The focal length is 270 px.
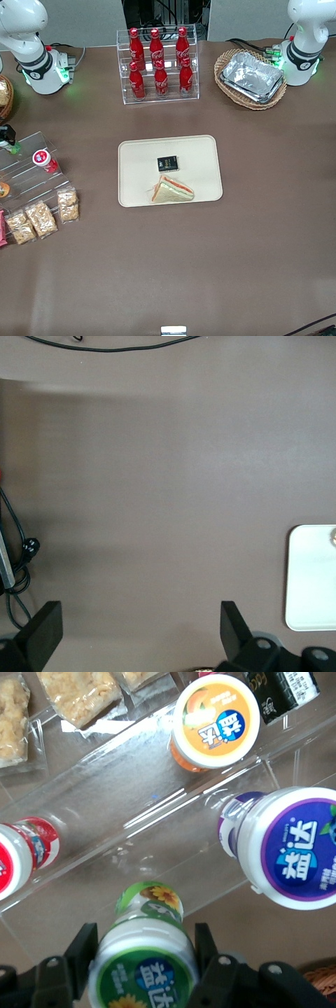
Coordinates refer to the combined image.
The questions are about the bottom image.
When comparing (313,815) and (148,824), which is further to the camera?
(148,824)

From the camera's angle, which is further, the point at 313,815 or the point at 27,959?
the point at 27,959

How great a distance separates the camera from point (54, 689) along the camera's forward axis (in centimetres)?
29.0

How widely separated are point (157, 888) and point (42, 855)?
10.5 cm

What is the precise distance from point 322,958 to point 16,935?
391mm

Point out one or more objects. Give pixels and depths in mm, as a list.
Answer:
- purple gum bottle (301, 847): 116 mm
- green-and-yellow label (144, 968): 122 mm

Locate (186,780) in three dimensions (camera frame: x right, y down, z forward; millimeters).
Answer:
(22, -73, 334)

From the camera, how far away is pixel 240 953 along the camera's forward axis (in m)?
0.379

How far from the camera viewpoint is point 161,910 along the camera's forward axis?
0.508ft

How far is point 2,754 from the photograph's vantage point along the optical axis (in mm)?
278

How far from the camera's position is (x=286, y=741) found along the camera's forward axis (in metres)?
0.330

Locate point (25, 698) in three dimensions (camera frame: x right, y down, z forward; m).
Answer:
(-0.164, -0.162, 0.304)

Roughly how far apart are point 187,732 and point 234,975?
5.38 inches

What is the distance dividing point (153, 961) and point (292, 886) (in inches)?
2.75

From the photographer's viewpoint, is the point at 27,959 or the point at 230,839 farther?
the point at 27,959

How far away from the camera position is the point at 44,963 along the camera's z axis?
10.2 cm

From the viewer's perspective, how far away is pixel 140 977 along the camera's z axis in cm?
12.2

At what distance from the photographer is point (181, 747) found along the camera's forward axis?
6.69 inches
